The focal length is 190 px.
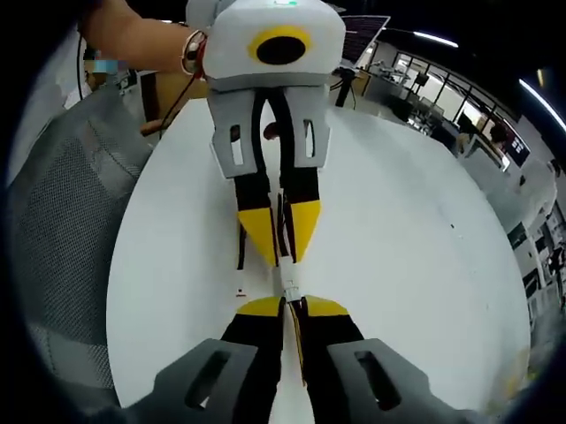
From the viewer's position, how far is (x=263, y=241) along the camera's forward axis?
0.124m

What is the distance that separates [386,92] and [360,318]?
5032mm

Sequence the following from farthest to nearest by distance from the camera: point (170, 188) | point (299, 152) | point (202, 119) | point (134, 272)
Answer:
1. point (202, 119)
2. point (170, 188)
3. point (134, 272)
4. point (299, 152)

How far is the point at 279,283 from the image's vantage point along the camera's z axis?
0.178 m

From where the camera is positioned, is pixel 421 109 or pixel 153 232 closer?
pixel 153 232

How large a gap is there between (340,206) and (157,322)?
26.7 centimetres

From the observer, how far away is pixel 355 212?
256 millimetres

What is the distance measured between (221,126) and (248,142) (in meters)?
0.021

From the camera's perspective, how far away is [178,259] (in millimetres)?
170

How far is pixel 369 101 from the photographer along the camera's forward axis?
142.22 inches

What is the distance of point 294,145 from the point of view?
114mm

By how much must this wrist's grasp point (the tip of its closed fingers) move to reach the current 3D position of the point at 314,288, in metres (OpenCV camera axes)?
(0.015, 0.019, 0.053)

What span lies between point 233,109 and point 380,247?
0.229m

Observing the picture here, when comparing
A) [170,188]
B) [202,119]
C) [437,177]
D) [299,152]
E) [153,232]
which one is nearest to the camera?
[299,152]

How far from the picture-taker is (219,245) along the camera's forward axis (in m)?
0.191

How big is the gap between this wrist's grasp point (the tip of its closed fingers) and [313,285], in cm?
5.8

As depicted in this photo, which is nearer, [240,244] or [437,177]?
[240,244]

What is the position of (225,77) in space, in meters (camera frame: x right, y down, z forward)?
(-0.034, -0.074, 0.076)

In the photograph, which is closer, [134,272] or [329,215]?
[134,272]

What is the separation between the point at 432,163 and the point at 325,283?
22.11 inches

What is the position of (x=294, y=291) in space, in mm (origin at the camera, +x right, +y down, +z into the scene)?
(4, 55, 128)

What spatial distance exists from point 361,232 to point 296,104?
184 millimetres

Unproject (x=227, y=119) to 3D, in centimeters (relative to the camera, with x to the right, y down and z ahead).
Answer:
(-3.8, -6.0, 10.2)

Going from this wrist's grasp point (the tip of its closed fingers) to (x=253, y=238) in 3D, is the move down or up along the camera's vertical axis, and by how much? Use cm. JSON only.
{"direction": "up", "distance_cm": 4.0}

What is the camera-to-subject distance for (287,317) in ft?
0.521

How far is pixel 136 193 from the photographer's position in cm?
20.7

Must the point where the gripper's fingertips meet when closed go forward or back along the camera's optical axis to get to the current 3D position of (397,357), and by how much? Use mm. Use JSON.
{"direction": "back", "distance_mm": 84}
